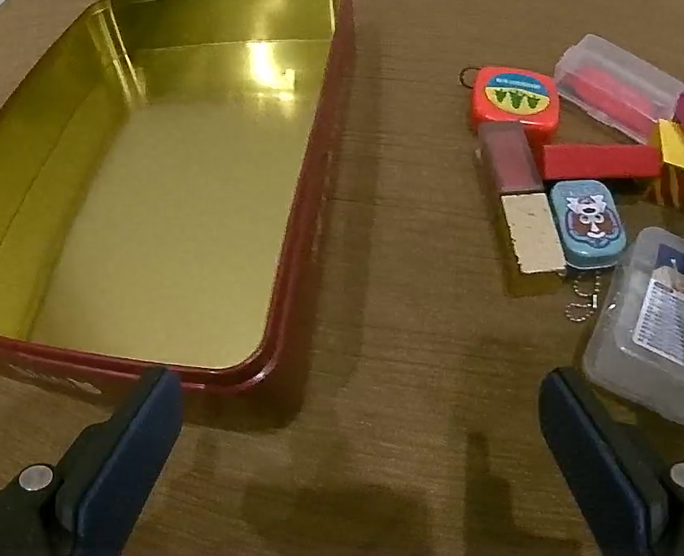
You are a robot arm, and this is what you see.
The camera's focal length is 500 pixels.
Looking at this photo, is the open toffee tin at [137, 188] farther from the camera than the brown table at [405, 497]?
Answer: yes
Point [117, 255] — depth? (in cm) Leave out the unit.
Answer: 22.5
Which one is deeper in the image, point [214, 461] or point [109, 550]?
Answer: point [214, 461]
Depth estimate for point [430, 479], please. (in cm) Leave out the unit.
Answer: 17.8
